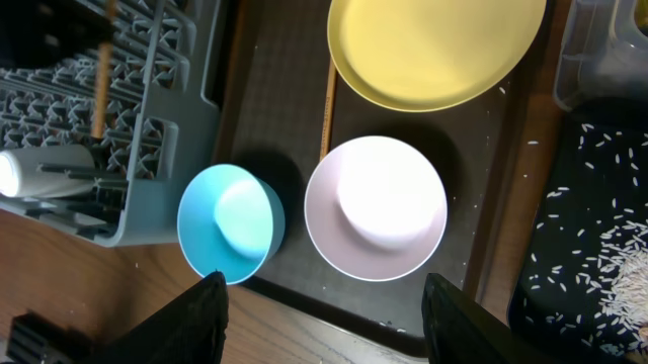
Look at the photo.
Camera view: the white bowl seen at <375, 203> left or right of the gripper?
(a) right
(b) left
a

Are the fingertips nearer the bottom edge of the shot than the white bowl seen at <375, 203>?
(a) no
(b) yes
b

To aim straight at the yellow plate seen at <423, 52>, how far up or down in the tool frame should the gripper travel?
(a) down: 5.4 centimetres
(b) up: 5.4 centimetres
b

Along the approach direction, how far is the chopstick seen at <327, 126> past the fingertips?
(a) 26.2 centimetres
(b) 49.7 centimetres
a

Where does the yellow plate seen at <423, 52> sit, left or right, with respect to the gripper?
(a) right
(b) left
a

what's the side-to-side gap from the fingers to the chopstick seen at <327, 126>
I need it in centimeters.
Right: 0.5 centimetres.

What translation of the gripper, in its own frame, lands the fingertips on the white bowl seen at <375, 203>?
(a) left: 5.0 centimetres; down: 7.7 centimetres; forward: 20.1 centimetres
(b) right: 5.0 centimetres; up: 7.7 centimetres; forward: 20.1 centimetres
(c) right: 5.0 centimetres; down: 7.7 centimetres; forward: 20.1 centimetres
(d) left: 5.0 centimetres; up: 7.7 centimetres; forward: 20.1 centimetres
c

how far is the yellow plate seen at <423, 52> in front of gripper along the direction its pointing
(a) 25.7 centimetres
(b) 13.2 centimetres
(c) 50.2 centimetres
a

